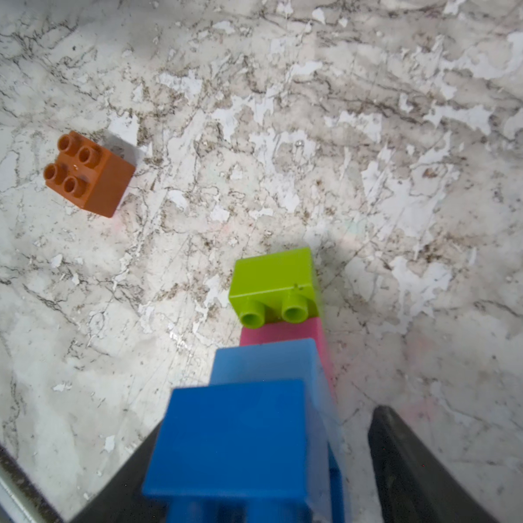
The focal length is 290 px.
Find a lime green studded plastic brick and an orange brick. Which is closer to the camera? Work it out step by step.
Lime green studded plastic brick: at (274, 291), depth ≈ 10.4 cm
Orange brick: at (88, 175), depth ≈ 15.2 cm
Compare the depths: 10.4 < 15.2
Closer to the camera: lime green studded plastic brick
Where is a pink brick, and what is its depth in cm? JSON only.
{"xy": [283, 331], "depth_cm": 11.1}
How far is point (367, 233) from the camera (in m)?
0.13
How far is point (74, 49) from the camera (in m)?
0.19
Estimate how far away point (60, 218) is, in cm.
17.9
